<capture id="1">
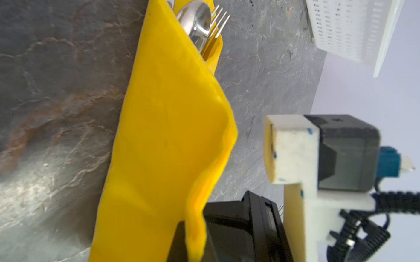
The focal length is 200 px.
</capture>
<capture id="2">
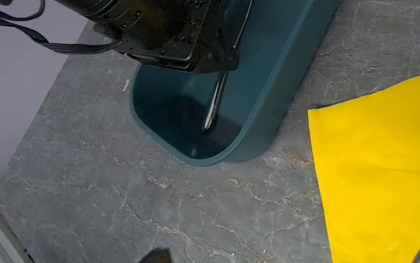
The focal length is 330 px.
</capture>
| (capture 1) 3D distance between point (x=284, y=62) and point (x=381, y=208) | 25 centimetres |
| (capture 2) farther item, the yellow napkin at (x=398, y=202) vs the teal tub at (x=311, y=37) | the teal tub |
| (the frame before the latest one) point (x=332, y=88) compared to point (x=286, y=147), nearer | point (x=286, y=147) |
